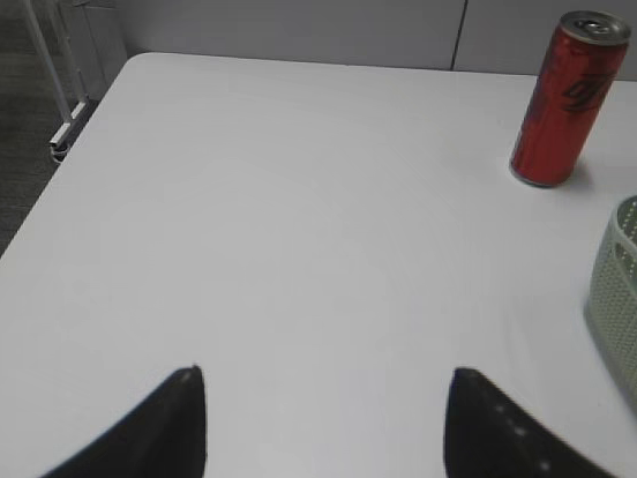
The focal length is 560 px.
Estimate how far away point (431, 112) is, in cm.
61.6
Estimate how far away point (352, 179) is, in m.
0.539
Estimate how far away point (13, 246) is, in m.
0.475
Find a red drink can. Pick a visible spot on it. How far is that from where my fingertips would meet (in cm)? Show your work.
Where the fingertips would meet: at (325, 414), depth: about 12.0 cm
Red drink can: at (586, 49), depth: about 43.2 cm
Forward = object depth - fingertip depth = 43.2 - 12.0 = 31.2 cm
Right of the fingertips: about 20.3 cm
Down from the fingertips: about -19.3 cm
Total distance = sqrt(forward^2 + right^2 + down^2) = sqrt(31.2^2 + 20.3^2 + (-19.3)^2) = 41.9 cm
